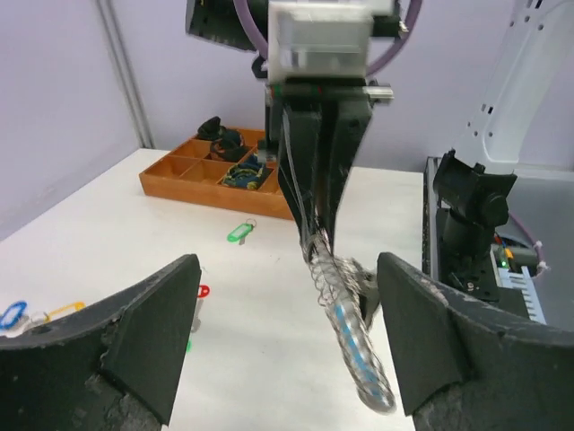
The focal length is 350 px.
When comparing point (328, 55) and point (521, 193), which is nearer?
point (328, 55)

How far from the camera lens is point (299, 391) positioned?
0.36 meters

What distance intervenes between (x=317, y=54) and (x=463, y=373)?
14.5 centimetres

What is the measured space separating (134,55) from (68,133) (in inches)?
9.75

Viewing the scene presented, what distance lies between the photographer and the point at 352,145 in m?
0.23

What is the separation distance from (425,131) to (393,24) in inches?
24.99

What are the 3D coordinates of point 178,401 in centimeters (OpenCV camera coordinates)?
(-11.8, 19.2, 35.8)

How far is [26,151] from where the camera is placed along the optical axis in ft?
2.16

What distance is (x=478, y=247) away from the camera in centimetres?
47.3

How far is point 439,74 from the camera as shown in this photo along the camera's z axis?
673 millimetres

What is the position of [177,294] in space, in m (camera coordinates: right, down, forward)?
(-0.039, 0.027, 0.119)

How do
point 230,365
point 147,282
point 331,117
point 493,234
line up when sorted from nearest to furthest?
point 147,282 < point 331,117 < point 230,365 < point 493,234

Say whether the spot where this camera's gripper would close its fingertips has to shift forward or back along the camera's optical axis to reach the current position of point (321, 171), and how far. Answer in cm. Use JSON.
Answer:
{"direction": "forward", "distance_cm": 9.0}

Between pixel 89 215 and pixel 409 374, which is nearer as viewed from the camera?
pixel 409 374

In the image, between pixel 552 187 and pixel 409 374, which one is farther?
pixel 552 187

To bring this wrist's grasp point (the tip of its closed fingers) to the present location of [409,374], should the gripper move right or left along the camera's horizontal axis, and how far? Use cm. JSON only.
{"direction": "right", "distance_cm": 3.9}

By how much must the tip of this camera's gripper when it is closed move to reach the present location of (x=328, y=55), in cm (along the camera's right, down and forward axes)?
(2.0, -9.5, 1.7)

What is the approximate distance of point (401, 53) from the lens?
0.67 metres

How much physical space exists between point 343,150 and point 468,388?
17.4 centimetres

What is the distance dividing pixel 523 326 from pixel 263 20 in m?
0.24

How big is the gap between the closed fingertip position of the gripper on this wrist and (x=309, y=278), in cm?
35.1

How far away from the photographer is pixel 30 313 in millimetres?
465

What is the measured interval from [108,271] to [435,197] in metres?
0.57

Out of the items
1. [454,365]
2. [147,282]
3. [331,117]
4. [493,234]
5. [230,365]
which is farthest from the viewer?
[493,234]

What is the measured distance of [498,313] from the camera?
0.08 m

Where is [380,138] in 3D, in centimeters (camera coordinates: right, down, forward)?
(19.6, -16.9, 77.7)

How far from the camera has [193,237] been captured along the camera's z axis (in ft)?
1.92
